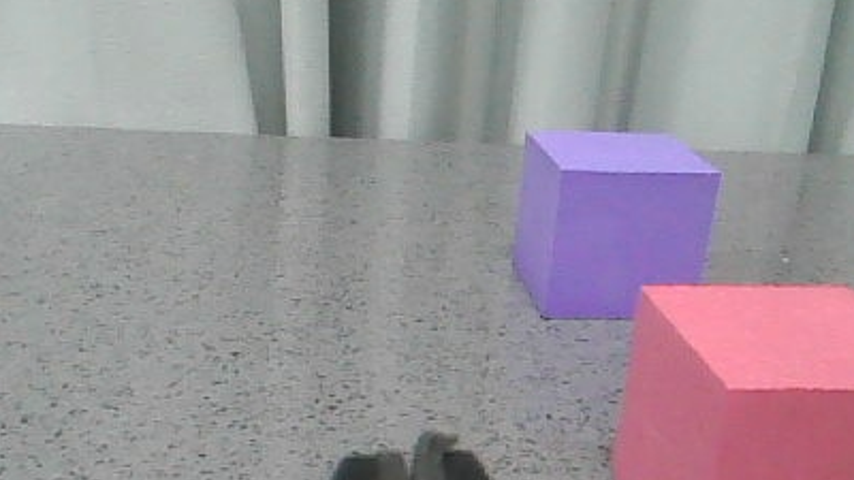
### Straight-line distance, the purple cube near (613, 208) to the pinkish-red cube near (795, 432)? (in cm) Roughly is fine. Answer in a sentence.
As the crow flies, the purple cube near (613, 208) to the pinkish-red cube near (795, 432) is 17 cm.

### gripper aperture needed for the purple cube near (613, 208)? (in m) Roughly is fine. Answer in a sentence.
The physical width of the purple cube near (613, 208) comes out to 0.08 m.

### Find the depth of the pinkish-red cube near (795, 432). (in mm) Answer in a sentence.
Measured from the camera, the pinkish-red cube near (795, 432) is 232 mm away.

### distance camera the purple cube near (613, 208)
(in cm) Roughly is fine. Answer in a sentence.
From the viewpoint of this photo, the purple cube near (613, 208) is 39 cm away.

